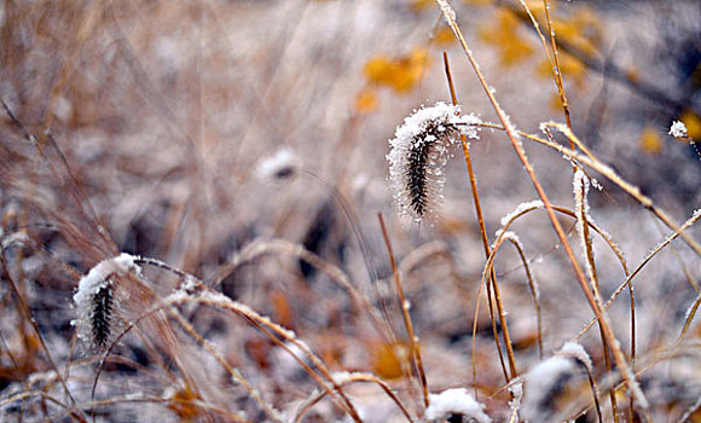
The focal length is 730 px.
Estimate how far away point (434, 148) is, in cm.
32.6
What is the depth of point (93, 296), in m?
0.33
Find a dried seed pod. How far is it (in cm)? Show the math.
Location: (100, 300)
Endpoints: (86, 343), (121, 254)
Apparent span = √((121 − 86)² + (343 − 254)²) = 96 px
Physical span ≈ 4.3 cm
Depth = focal length × physical span / apparent span = 730 × 4.3 / 96 = 32.7 cm
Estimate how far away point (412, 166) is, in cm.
32.7
